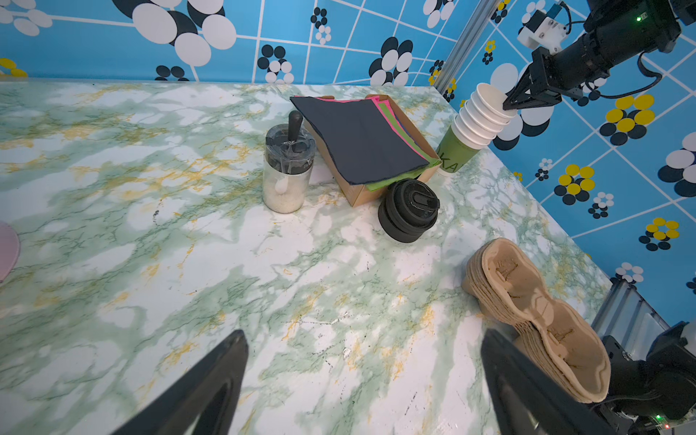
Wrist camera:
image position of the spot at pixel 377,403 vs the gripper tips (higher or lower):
lower
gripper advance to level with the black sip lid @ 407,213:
11 in
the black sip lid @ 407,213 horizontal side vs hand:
right
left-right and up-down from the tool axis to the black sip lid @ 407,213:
right 3 in and down 4 in
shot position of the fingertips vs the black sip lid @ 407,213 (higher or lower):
lower
